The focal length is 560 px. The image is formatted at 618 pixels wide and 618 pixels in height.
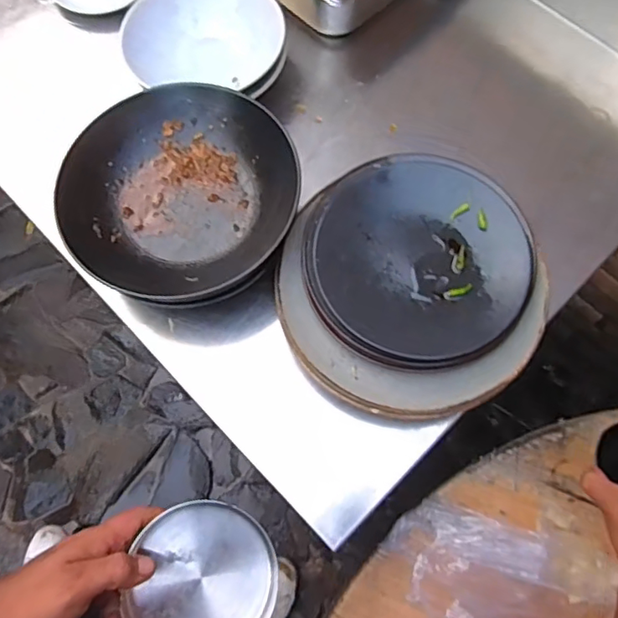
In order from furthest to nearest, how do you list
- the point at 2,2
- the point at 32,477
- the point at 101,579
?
the point at 32,477 → the point at 2,2 → the point at 101,579

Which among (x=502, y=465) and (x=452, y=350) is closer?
(x=452, y=350)

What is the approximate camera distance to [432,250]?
0.559 m

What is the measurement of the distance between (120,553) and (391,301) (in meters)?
0.314

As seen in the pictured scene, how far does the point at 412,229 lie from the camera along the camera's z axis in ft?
1.858

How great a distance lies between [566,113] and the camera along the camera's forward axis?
26.71 inches

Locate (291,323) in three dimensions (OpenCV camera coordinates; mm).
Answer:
(-17, 14, 554)

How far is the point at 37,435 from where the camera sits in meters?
1.384

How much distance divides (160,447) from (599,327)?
102.5 cm

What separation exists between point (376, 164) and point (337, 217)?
7.3 centimetres

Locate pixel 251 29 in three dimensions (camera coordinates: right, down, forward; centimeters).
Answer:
(-6.6, -32.1, 64.8)

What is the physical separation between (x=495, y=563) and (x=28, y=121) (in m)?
0.743

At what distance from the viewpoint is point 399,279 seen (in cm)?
55.1

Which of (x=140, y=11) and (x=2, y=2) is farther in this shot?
(x=2, y=2)

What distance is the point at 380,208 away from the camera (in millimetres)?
569

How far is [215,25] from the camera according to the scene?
2.145 feet

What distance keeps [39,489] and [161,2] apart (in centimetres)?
114.4

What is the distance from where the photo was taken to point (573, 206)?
620mm

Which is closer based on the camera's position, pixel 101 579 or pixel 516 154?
pixel 101 579

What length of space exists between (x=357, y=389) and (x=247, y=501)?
2.873 feet

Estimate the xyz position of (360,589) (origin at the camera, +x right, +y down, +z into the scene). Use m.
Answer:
(0.056, 0.303, 0.608)

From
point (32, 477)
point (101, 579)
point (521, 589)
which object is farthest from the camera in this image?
point (32, 477)

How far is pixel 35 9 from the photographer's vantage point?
2.454 feet
